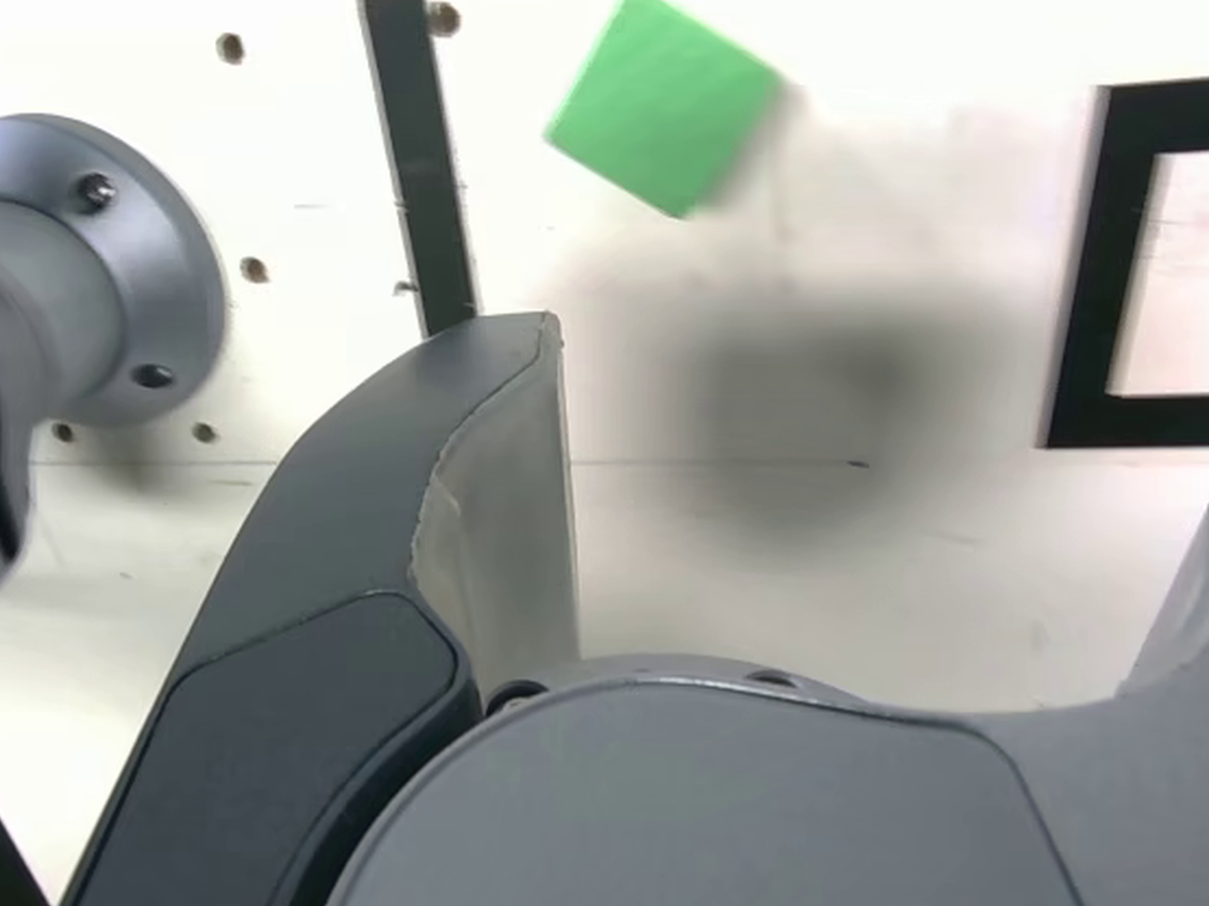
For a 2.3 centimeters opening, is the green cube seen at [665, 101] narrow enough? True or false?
false
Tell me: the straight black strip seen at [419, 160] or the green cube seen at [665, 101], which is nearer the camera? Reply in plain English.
I'd say the green cube.
